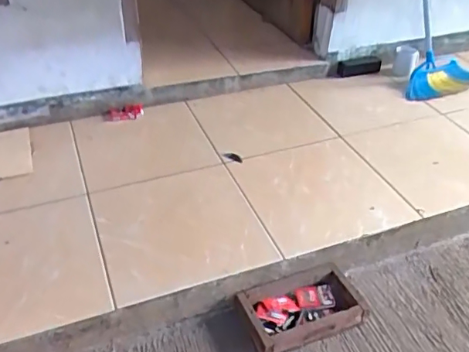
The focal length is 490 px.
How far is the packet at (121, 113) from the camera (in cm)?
160.9
